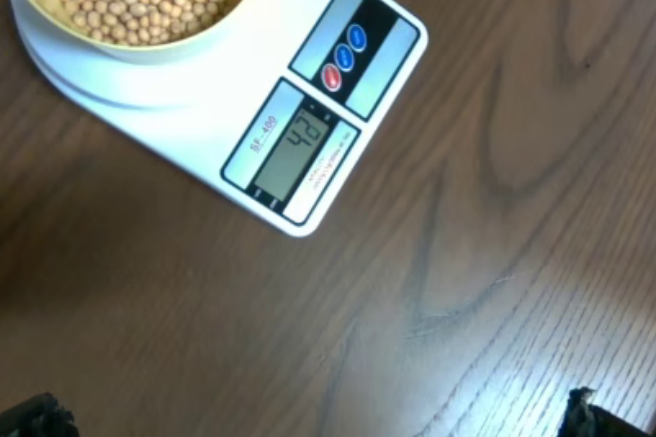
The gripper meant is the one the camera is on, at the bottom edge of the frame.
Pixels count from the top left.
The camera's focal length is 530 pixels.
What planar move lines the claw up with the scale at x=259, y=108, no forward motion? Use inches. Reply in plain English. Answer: Translate 1.3 inches left and 0.4 inches up.
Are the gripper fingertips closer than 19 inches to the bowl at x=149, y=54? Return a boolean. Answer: True
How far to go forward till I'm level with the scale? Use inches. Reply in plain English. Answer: The scale is 9.1 inches ahead.
